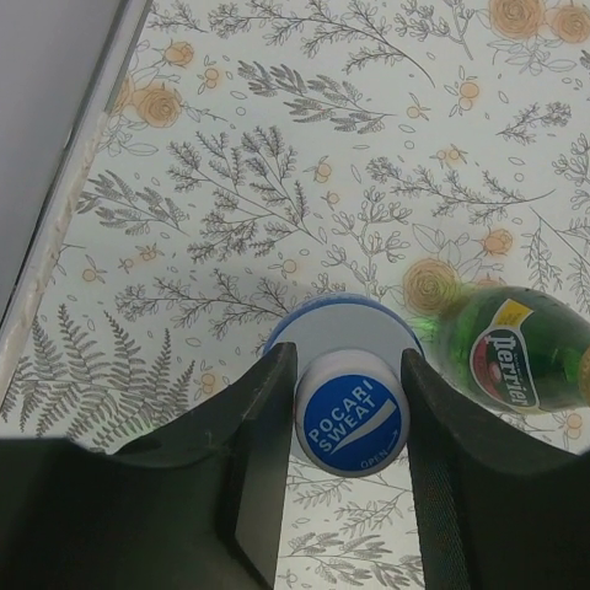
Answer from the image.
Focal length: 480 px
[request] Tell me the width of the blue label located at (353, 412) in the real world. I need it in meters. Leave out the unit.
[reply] 0.025
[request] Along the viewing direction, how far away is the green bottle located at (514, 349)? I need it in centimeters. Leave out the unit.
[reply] 20.2
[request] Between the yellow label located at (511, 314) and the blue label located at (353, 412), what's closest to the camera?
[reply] blue label
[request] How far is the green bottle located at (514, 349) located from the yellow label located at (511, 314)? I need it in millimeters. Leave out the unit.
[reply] 20
